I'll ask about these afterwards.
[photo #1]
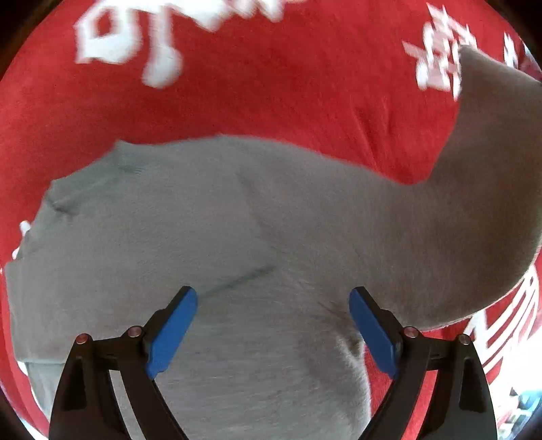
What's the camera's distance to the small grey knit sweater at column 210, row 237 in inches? Roughly 5.5 inches.
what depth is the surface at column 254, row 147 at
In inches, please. About 6.4 inches.
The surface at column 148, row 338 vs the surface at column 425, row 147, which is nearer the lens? It's the surface at column 148, row 338.
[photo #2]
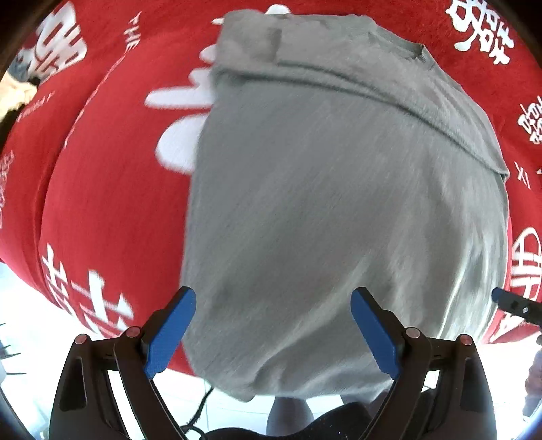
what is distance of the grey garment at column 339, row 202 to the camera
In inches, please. Its depth is about 6.5 inches.
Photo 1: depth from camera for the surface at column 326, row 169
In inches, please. Depth: 6.6 inches.
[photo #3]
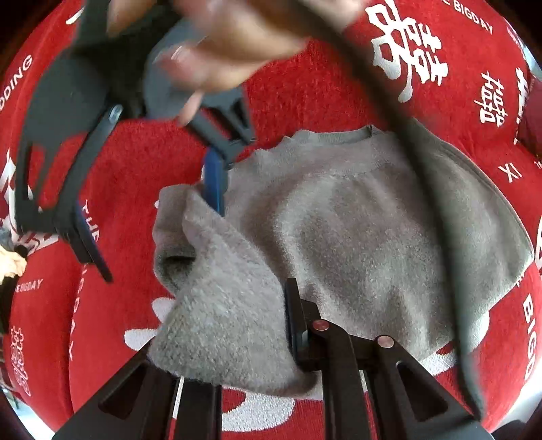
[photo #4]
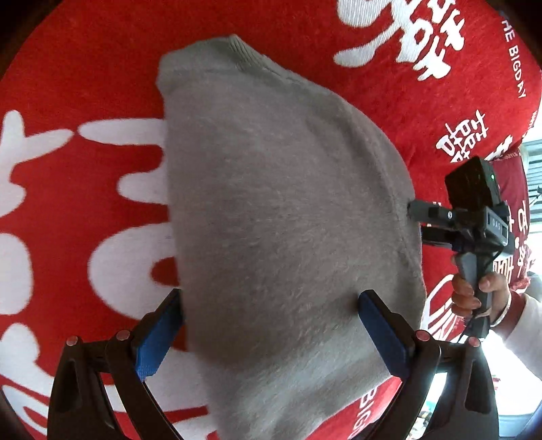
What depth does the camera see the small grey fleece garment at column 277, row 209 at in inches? Looks like 4.6 inches.
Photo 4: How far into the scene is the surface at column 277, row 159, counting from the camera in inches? Looks like 4.9 inches.
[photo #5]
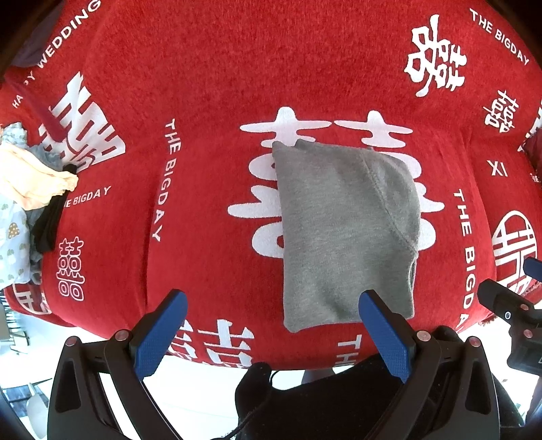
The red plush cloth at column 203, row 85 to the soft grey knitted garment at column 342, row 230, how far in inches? ~14.5 inches
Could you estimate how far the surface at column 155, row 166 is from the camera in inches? Approximately 17.6 inches.
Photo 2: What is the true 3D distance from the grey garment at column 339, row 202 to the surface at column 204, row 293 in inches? ~5.1 inches
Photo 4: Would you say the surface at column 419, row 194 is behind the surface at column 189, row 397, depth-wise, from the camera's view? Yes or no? yes
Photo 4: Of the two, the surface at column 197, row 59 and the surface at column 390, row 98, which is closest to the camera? The surface at column 197, row 59, by the look of it.
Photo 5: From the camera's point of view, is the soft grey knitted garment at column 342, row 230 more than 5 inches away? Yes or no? yes
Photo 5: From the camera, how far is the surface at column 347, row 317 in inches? Maybe 10.5 inches.
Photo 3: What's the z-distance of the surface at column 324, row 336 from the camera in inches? About 2.8 inches.
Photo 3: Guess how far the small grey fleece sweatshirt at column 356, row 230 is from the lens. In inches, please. Roughly 6.8 inches.
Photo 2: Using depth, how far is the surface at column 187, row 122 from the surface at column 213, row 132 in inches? Somewhere around 1.1 inches.
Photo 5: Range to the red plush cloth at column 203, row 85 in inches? Maybe 12.8 inches.
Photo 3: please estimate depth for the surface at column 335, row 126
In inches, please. The depth is 10.5 inches.
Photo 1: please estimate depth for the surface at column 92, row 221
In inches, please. Roughly 5.4 inches from the viewpoint.
